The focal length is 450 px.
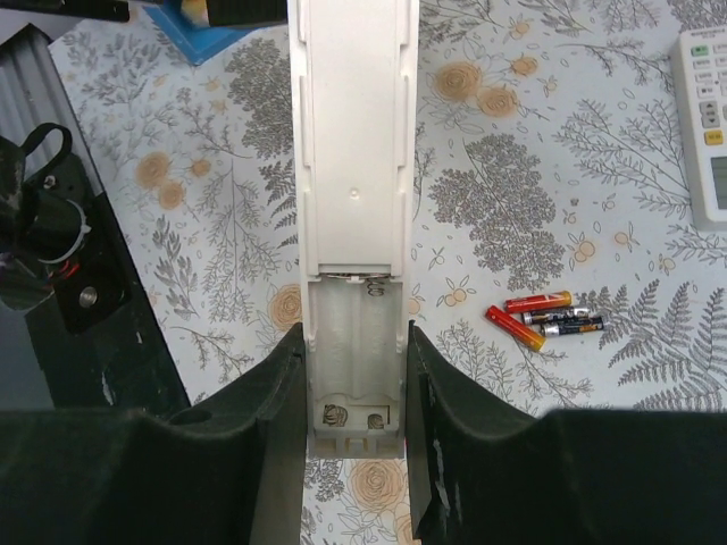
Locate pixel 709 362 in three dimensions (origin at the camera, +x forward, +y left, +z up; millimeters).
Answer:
(280, -220, -54)

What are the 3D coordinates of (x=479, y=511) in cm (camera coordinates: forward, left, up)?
(6.0, -1.6, -3.2)

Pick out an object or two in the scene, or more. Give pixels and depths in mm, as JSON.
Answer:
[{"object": "remote control", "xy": [352, 170], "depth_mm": 108}]

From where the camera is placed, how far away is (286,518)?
9.7 centimetres

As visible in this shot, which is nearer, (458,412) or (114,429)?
(114,429)

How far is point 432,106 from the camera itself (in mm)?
379

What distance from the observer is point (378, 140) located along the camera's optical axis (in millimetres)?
106

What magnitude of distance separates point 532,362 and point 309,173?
252 mm

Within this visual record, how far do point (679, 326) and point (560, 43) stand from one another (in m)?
0.241

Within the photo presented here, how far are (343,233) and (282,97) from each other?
1.172ft

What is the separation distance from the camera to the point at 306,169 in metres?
0.108

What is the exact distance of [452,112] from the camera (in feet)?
1.222

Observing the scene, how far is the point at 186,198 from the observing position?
16.58 inches

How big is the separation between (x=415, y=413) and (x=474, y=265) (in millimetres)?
231

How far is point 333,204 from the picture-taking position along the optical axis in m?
0.110

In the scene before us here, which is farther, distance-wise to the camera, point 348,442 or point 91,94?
point 91,94

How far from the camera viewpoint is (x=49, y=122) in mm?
502

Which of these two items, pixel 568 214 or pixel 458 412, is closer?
pixel 458 412
